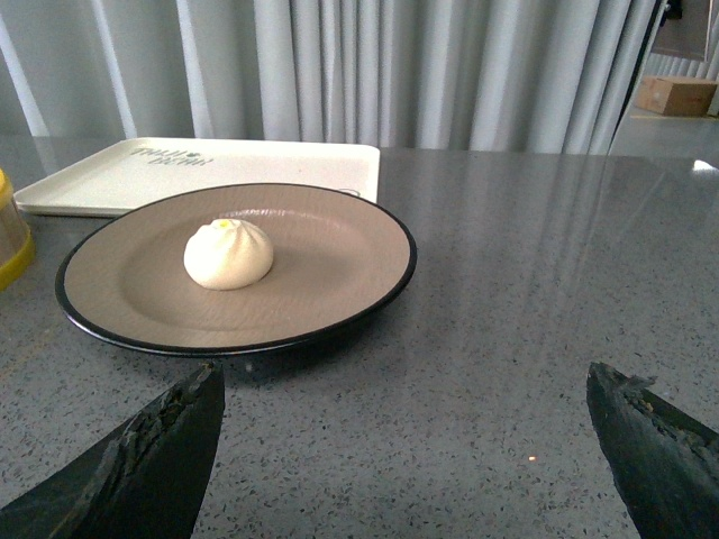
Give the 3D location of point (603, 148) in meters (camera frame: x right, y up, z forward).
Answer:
(0.391, 0.202, 0.712)

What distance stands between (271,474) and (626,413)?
0.169 m

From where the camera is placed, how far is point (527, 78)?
2.278 feet

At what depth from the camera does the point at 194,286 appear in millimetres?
306

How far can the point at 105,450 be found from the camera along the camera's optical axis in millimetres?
70

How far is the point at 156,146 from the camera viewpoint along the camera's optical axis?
70.1 cm

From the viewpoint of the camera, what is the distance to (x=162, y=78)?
713 millimetres

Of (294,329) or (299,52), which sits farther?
(299,52)

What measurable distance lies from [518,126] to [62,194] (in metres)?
0.664

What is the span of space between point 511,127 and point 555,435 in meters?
0.610

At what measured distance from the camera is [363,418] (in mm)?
239

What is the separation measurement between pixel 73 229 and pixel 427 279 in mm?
356

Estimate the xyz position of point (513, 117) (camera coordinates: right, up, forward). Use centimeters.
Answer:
(24.9, 25.5, 71.9)

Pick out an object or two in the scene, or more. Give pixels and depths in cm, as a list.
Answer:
- table (539, 282): 36.9 cm

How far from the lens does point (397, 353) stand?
0.939ft

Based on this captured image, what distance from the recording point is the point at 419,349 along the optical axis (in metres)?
0.290

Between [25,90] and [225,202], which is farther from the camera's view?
[25,90]

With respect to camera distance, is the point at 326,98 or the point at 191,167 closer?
the point at 191,167
